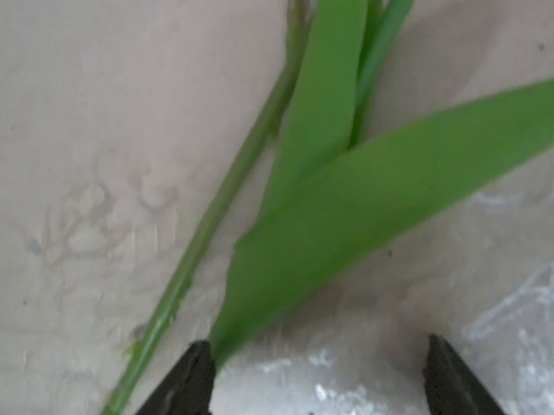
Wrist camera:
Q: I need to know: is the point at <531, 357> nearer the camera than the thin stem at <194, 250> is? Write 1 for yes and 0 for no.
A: 1
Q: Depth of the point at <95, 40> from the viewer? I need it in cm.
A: 11.5 centimetres
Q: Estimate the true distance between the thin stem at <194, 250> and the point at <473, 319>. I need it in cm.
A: 7.7 centimetres
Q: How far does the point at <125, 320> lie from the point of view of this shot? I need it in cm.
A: 12.6 centimetres
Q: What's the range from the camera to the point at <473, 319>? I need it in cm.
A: 9.6 centimetres
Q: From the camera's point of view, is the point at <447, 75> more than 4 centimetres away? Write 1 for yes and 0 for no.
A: 1
